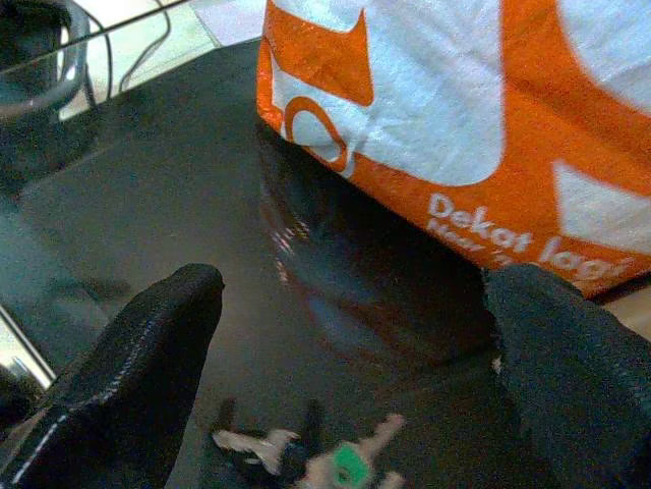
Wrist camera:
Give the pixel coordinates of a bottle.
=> I can't answer that: there isn't a bottle in the photo.
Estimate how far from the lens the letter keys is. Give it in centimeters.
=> I don't see the letter keys anywhere in the frame.
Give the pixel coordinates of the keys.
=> <326, 464>
